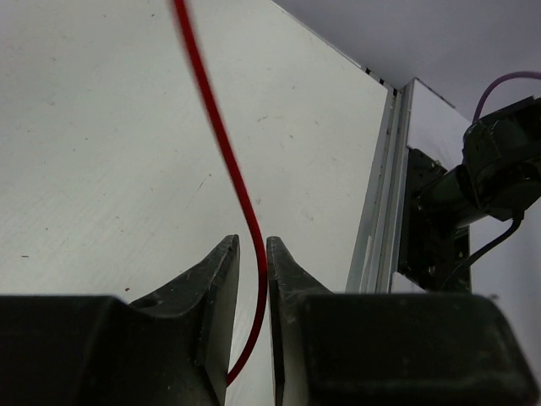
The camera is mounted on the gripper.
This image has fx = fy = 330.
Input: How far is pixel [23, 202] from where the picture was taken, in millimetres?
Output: Its depth is about 210 millimetres.
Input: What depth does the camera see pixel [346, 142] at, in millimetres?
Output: It's 400 millimetres away.
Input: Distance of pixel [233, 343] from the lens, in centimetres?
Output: The depth is 22.9 centimetres.
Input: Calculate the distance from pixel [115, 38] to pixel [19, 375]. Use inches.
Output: 13.9 inches
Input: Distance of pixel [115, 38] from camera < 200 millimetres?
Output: no
